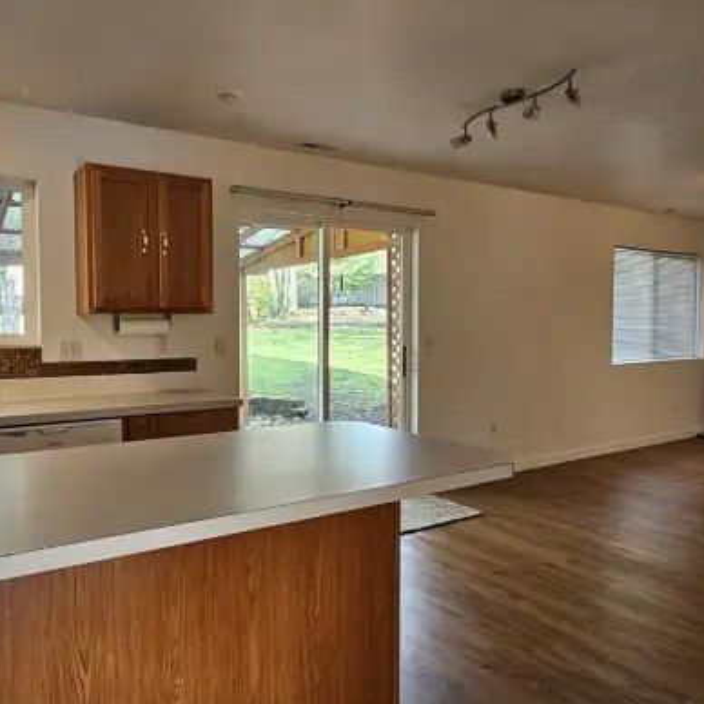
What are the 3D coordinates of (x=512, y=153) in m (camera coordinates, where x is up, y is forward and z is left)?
(1.37, 4.51, -1.10)

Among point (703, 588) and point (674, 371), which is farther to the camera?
point (674, 371)

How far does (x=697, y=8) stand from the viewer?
2.41 metres

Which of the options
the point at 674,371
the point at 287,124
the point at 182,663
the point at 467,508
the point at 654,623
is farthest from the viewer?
the point at 674,371

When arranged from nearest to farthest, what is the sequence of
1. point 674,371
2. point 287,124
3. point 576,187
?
1. point 287,124
2. point 576,187
3. point 674,371

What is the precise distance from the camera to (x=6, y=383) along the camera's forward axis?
3.44 m

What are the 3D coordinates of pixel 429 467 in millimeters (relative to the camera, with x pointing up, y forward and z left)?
(-317, 1817, -211)

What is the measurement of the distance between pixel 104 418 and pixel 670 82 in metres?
3.17

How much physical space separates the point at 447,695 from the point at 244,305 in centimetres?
274

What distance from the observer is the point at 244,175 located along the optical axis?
4.27 meters

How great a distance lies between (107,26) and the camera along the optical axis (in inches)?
98.1

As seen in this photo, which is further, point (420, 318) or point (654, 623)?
point (420, 318)

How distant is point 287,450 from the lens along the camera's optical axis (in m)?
2.08

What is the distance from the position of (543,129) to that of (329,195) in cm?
151

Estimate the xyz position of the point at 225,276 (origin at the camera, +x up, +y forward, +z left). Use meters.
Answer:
(0.49, 4.24, 0.83)

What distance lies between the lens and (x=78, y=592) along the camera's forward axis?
149 centimetres

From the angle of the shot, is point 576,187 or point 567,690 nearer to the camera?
point 567,690

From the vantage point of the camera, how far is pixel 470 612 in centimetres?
309

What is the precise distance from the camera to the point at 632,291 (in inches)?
280

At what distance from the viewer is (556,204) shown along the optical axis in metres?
6.15

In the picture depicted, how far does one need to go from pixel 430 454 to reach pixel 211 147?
2889mm

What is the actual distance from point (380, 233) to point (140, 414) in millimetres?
2536

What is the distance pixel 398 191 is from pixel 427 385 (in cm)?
154
